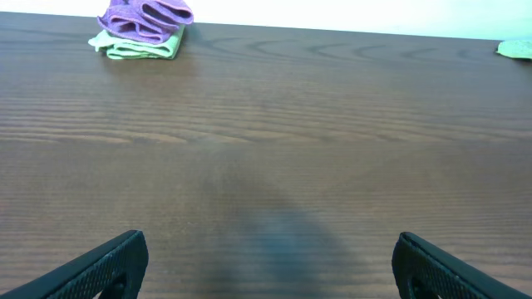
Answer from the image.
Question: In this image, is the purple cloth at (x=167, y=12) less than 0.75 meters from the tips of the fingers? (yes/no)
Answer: yes

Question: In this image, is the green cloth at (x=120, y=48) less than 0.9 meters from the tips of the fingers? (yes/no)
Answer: yes

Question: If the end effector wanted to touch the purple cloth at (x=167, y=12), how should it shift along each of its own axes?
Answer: 0.152 meters left, then 0.080 meters up, then 0.384 meters forward

